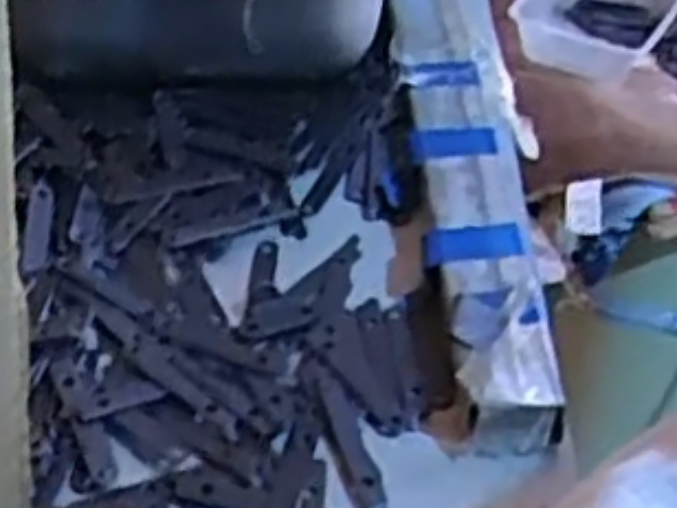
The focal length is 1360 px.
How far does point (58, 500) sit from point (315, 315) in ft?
0.36

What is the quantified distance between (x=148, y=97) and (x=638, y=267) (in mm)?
590

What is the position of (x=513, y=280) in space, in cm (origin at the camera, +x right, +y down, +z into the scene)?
(5.7, 0.8, 46.7)

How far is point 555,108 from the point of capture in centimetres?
108.1

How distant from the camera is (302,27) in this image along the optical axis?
0.54 m

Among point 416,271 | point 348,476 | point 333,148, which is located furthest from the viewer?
point 333,148

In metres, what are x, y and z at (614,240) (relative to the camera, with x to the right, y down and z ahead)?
(0.200, -0.011, 1.035)

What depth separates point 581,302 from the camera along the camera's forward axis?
109.8 cm

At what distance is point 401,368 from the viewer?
46.2cm

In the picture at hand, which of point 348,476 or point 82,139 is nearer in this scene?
point 348,476

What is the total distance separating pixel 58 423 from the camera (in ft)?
1.42

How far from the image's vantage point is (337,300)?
1.589 feet

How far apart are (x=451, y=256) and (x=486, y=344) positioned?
0.04m

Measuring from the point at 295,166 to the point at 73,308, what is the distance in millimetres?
113

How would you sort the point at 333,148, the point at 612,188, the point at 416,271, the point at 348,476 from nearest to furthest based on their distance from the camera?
the point at 348,476 → the point at 416,271 → the point at 333,148 → the point at 612,188

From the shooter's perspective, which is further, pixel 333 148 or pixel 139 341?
pixel 333 148

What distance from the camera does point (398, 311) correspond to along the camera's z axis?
1.588ft

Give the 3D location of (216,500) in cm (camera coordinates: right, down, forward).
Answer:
(-3.7, 7.4, 41.5)

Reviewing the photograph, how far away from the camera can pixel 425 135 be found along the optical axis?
516 mm

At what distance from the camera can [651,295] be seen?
42.30 inches

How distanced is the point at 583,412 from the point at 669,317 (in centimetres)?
10.3

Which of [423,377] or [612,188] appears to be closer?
[423,377]
